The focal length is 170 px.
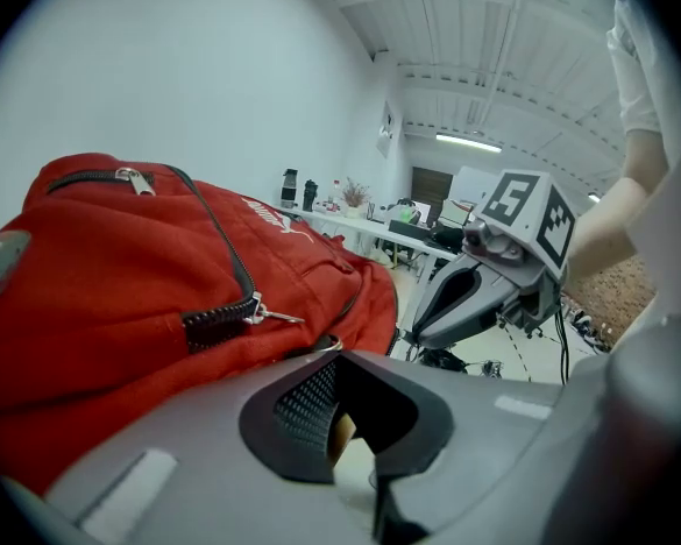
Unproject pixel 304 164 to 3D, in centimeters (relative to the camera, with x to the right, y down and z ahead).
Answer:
(-26.8, -82.3, 119.3)

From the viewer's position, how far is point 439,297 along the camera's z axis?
0.182m

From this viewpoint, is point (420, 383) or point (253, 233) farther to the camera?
point (253, 233)

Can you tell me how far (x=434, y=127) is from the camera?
2.736 m

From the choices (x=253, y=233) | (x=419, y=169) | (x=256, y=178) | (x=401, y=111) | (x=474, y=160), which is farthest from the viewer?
(x=419, y=169)

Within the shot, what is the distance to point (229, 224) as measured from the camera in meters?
0.128

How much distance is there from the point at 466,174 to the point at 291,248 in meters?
5.613

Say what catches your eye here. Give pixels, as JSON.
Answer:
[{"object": "metal ring", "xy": [323, 347]}, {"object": "red fabric", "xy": [130, 285]}]

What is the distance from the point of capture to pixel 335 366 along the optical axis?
9.9 centimetres

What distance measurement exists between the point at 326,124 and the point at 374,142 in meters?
0.615

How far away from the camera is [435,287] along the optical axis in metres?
0.191

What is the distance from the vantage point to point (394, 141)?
207.0cm

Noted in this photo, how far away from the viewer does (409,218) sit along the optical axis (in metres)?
1.854

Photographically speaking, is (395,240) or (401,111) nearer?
(395,240)

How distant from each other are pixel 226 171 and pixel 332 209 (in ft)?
2.065

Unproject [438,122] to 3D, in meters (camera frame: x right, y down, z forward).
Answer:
(1.907, -2.833, 2.509)

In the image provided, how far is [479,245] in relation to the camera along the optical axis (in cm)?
16.0

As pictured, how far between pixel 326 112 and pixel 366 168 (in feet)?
2.298
